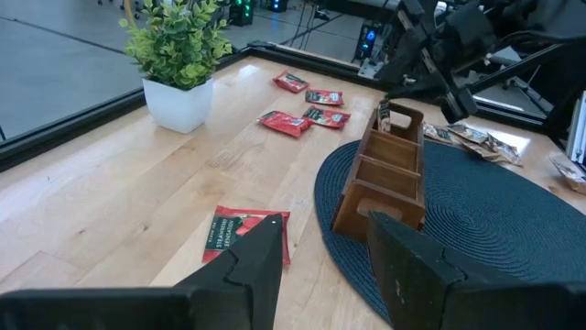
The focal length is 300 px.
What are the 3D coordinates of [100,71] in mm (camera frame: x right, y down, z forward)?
(-1593, -781, 2394)

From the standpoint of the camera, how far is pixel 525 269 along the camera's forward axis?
30.8 centimetres

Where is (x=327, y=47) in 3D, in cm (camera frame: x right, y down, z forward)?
(40.7, -154.1, 378.0)

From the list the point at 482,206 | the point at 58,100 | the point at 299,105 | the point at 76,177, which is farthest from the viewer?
the point at 58,100

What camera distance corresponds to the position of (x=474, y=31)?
337mm

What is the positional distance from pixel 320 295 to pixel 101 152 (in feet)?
0.984

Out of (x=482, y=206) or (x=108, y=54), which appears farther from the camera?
(x=108, y=54)

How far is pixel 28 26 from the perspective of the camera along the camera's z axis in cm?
300.9

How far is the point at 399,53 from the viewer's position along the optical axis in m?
0.419

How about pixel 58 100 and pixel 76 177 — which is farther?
pixel 58 100

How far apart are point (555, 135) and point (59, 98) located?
255.4 centimetres

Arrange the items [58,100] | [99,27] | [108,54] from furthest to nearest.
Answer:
[99,27] → [108,54] → [58,100]

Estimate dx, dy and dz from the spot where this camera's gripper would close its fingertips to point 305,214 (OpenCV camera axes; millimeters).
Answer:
(1, 32, 212)

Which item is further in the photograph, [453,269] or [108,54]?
[108,54]

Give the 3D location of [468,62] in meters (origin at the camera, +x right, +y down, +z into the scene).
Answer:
(0.218, -0.133, 0.371)

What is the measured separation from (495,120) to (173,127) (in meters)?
0.672

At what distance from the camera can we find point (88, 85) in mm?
2172

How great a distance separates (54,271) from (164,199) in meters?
0.106

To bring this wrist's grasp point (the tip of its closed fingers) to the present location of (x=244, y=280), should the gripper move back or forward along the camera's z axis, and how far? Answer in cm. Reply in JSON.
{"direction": "back", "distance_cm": 4.9}

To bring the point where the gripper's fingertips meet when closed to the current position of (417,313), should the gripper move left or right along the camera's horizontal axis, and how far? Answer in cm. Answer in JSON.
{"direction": "right", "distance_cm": 1.9}

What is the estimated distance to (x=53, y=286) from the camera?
217mm

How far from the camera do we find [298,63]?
29.19 inches

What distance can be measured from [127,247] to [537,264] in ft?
1.357

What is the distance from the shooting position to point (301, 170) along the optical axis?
0.387 m

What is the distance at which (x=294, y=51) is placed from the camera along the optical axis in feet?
2.612

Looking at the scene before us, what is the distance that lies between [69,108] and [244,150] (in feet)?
6.773

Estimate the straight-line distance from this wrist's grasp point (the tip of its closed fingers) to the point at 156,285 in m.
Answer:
0.185
